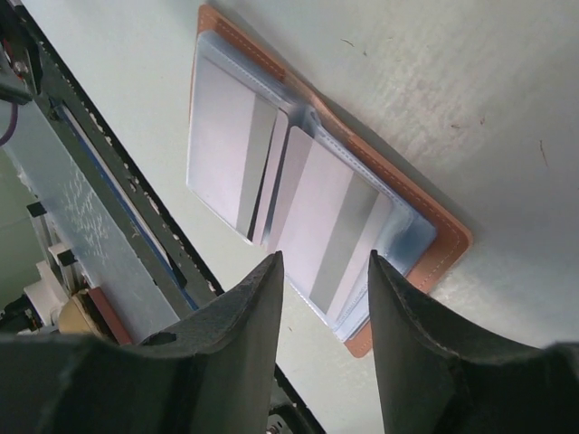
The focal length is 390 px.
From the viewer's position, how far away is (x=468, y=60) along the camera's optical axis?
4.20 inches

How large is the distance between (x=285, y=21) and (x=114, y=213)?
1.138 feet

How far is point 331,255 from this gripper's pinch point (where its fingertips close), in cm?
2.7

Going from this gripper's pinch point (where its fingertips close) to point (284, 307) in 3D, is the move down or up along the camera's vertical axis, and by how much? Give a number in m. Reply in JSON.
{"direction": "down", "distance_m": 0.041}

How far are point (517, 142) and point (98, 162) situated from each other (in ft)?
1.34

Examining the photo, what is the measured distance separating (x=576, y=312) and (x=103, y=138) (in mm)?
383

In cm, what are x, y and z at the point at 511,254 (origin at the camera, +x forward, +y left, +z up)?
(12.0, -7.2, -1.2)

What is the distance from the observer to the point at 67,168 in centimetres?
52.0

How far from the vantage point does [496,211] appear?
11.8cm

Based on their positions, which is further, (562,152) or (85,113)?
(85,113)

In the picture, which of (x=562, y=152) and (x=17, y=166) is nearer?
(x=562, y=152)

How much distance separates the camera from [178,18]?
0.21 metres

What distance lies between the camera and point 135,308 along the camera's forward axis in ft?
1.89

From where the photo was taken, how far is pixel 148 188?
347mm

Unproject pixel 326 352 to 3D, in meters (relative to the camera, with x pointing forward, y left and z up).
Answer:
(0.236, -0.023, -0.082)

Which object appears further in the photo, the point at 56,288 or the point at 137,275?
the point at 56,288

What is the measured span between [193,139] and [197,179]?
0.084ft

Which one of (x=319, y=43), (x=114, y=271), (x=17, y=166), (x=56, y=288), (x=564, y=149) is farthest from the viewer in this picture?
(x=56, y=288)

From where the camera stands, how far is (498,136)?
10.8cm

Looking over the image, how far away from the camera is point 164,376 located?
0.04 meters

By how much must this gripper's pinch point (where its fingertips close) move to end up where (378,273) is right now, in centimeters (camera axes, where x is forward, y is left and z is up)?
(-3.1, -1.4, 0.0)

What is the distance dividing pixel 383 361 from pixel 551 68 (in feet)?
0.29

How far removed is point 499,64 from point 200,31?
0.14 m

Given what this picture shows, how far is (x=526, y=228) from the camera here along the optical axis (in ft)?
0.37

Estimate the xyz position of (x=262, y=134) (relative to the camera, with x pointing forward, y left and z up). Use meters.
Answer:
(0.171, 0.011, 0.036)

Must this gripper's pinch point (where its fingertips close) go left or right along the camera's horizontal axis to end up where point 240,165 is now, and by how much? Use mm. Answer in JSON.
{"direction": "left", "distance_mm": 37}

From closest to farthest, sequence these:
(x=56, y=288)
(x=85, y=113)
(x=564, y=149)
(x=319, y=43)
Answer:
(x=564, y=149) < (x=319, y=43) < (x=85, y=113) < (x=56, y=288)
